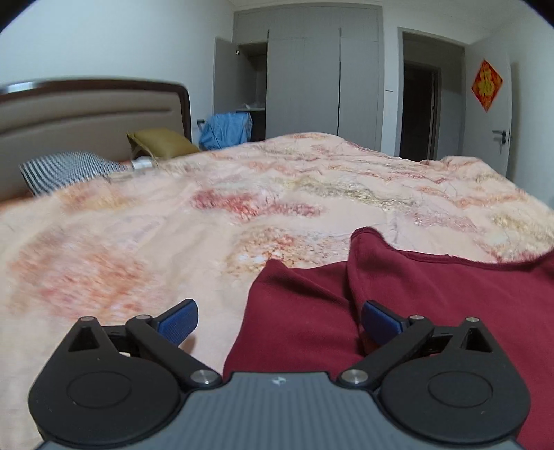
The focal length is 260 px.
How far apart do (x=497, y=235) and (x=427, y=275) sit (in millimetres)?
313

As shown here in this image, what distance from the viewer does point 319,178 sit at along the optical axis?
66.9cm

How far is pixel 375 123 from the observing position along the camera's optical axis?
8.183ft

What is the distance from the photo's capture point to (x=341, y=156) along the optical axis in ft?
4.155

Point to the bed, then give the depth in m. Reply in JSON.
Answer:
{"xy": [242, 193], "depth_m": 0.511}

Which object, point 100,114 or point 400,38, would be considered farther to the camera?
point 400,38

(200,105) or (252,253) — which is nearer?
(252,253)

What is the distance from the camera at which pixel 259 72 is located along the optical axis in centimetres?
312.0

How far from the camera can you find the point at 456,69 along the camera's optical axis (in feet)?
8.677

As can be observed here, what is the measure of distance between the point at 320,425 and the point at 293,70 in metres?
3.128

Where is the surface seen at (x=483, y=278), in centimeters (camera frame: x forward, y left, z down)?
(22.7, -22.9, 4.3)

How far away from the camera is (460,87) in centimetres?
273.6

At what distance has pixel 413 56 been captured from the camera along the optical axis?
9.269ft

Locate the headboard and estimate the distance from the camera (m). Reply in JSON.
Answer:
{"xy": [86, 107], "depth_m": 0.983}

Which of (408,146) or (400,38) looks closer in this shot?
(400,38)

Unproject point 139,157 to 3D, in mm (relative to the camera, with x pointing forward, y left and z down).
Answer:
(1354, 884, -517)

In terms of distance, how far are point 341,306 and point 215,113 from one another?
288.9 centimetres

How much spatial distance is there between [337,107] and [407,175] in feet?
6.714

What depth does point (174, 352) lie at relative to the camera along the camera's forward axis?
0.230 ft
